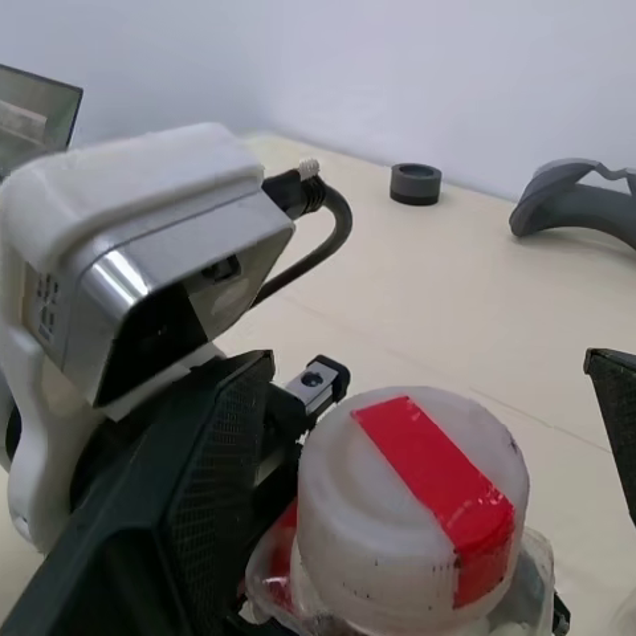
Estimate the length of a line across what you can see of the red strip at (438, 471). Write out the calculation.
Physical size ≈ 3.7 cm
Edges: (399, 398), (498, 584)
Size in pixels = √((498 − 399)² + (584 − 398)²) = 211 px
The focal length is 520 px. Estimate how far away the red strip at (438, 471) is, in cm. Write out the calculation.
Depth = focal length × physical size ÷ size in pixels = 520 × 3.7 ÷ 211 = 9.1 cm
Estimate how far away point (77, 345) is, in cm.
8.6
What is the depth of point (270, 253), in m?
0.10
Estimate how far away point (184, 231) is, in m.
0.09
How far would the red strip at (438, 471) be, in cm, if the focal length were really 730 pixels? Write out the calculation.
Depth = focal length × physical size ÷ size in pixels = 730 × 3.7 ÷ 211 = 12.8 cm
